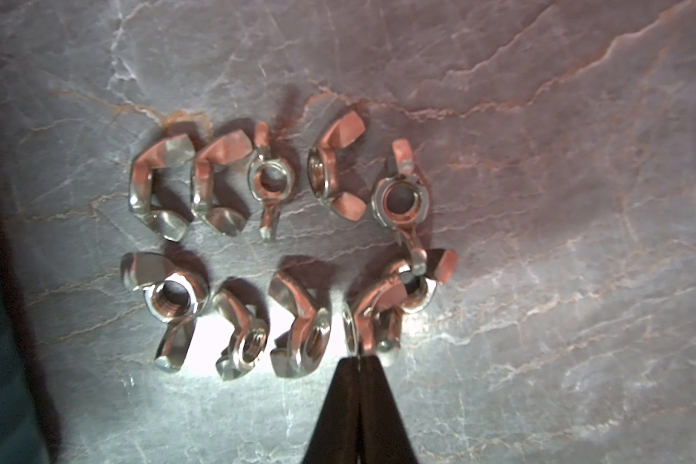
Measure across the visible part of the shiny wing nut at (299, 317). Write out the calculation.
Actual size ≈ 3.1 cm
Endpoints: (298, 283), (302, 376)
Apparent size = √((302 - 298)² + (376 - 283)²) = 93 px
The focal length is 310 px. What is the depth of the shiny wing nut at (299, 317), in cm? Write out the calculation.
Depth = focal length × actual size / apparent size = 310 × 3.1 / 93 = 10.3 cm
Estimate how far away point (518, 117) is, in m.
0.107
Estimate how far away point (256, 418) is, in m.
0.127
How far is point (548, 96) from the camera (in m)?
0.106
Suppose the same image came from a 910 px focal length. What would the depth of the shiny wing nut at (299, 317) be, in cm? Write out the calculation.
Depth = focal length × actual size / apparent size = 910 × 3.1 / 93 = 30.3 cm
